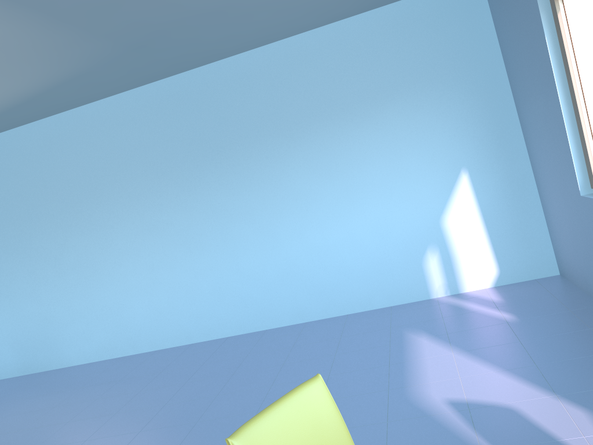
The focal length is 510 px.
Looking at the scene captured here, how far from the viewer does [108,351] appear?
519cm

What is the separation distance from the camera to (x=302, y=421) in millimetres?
1325

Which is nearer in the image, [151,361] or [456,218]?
[456,218]

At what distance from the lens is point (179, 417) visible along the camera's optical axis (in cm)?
322

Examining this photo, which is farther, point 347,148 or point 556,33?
point 347,148

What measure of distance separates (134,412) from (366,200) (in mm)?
2437

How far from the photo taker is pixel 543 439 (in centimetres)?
203

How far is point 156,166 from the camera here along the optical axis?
4.85m

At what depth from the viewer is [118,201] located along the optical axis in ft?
16.2

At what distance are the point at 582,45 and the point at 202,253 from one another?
11.1 ft

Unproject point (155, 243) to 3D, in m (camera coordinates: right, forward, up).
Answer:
(-1.34, 4.90, -0.20)

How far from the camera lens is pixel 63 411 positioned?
12.9 ft

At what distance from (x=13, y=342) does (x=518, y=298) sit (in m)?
5.00

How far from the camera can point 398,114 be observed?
4353 millimetres

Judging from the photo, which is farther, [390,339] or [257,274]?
[257,274]

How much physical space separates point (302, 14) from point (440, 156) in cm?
161

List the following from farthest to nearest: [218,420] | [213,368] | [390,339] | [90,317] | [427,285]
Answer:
[90,317], [427,285], [213,368], [390,339], [218,420]

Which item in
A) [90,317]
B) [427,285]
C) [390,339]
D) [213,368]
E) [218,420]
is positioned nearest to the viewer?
[218,420]

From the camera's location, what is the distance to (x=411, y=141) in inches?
170

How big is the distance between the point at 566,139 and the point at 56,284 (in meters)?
4.74

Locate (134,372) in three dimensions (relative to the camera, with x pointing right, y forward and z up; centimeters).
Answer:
(-142, 450, -131)

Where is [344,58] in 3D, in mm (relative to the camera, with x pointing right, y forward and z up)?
(415, 4460, 1421)

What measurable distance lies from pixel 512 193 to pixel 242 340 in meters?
2.60
